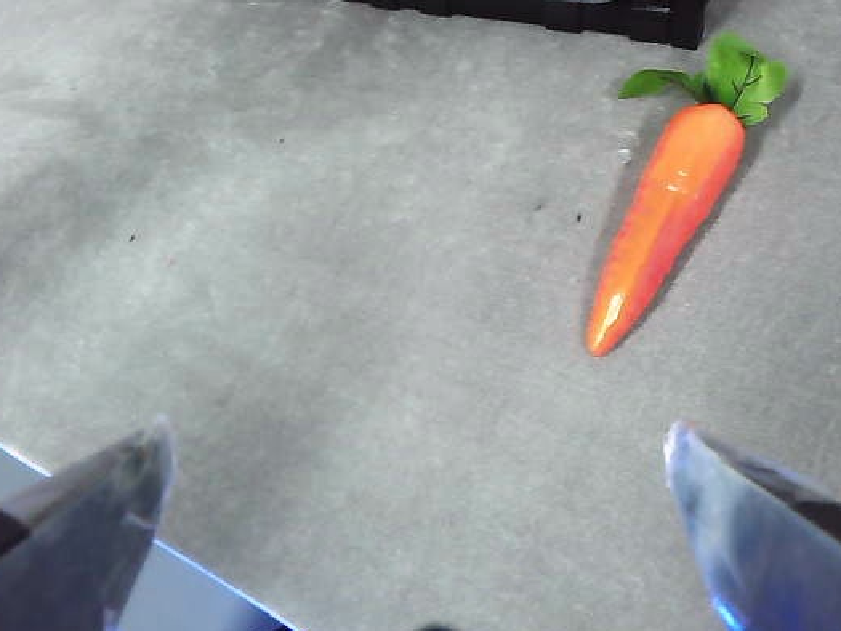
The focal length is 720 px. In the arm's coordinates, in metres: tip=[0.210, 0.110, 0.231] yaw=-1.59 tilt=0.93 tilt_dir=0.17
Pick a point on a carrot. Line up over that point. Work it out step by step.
Carrot: pixel (667, 223)
Spot straight below the gripper: (545, 612)
Offset right in the picture ≈ 0.078 m
Offset up in the picture ≈ 0.170 m
Picture right, in the arm's axes = (cos(yaw), sin(yaw)) = (cos(-1.59), sin(-1.59)) = (-0.019, -1.000)
Picture up, in the arm's axes = (-sin(yaw), cos(yaw)) = (1.000, -0.019)
Move = offset right * picture right + offset up * picture up = 0.078 * (-0.019, -1.000) + 0.170 * (1.000, -0.019) = (0.169, -0.081) m
Goal = tip + move = (0.210, 0.110) + (0.169, -0.081) = (0.379, 0.029) m
Distance to move = sqrt(0.169^2 + (-0.081)^2) = 0.187 m
Lined up to begin with (within 0.02 m)? 0.187 >= 0.02, so no
